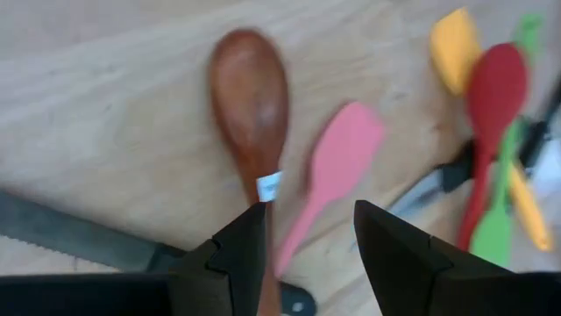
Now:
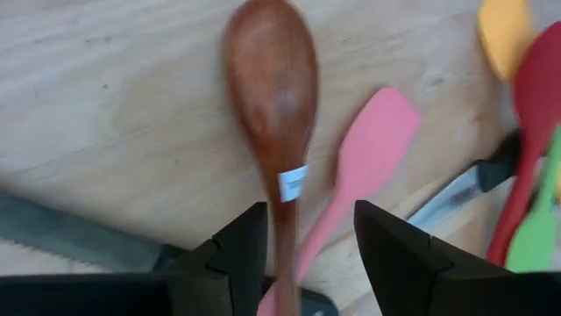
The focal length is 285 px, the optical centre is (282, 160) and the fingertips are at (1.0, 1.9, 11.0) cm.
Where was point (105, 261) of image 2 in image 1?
[106, 259]
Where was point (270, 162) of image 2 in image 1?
[249, 169]
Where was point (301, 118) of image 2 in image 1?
[276, 130]
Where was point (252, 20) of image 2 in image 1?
[232, 50]
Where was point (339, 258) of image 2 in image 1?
[317, 255]
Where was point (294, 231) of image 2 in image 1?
[271, 227]
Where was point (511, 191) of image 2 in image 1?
[471, 192]
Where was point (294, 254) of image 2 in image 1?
[274, 251]
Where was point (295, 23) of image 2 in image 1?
[268, 52]
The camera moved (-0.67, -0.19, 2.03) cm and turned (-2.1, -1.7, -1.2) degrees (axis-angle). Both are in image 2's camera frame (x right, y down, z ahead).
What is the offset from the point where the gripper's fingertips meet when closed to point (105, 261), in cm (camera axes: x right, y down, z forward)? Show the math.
Same point in image 1: (106, 259)
Lens distortion: small
Corrected for the turn = (106, 259) rotated by (2.1, 1.7, 1.2) degrees = (118, 242)
Disparity in y = 242 - 261 = -19 px
Pixels from centre = 242 - 160 = 82 px
Depth = (focal length × move down - pixels from centre × move ahead) / disparity = (285 × (-0.19) - 82 × 2.03) / (-19) = (-54.15 - 166.46) / (-19) = -220.61 / (-19) = 11.6 cm
Right of the camera = (x - centre x) × depth / focal length = (105 - 282) × 11.6 / 285 = -7.2 cm
Down from the camera = (y - centre y) × depth / focal length = (261 - 160) × 11.6 / 285 = 4.1 cm
Offset = (right, down, depth) - fingertips = (-7.2, 4.1, 11.6) - (1.0, 1.9, 11.0) = (-8.2, 2.2, 0.6) cm
Would closing now pinch that exact spot? no
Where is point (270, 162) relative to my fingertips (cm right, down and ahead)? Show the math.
Same point in image 1: (249, 169)
Lens distortion: small
Corrected for the turn = (249, 169) rotated by (2.1, 1.7, 1.2) degrees = (257, 158)
Disparity in x = 257 - 270 = -13 px
Pixels from centre = 257 - 282 = -25 px
Depth = (focal length × move right - pixels from centre × move ahead) / disparity = (285 × (-0.67) - (-25) × 2.03) / (-13) = (-190.95 - (-50.75)) / (-13) = -140.2 / (-13) = 10.8 cm
Right of the camera = (x - centre x) × depth / focal length = (270 - 282) × 10.8 / 285 = -0.5 cm
Down from the camera = (y - centre y) × depth / focal length = (162 - 160) × 10.8 / 285 = 0.1 cm
Offset = (right, down, depth) - fingertips = (-0.5, 0.1, 10.8) - (1.0, 1.9, 11.0) = (-1.5, -1.8, -0.2) cm
Would closing now pinch that exact spot? maybe
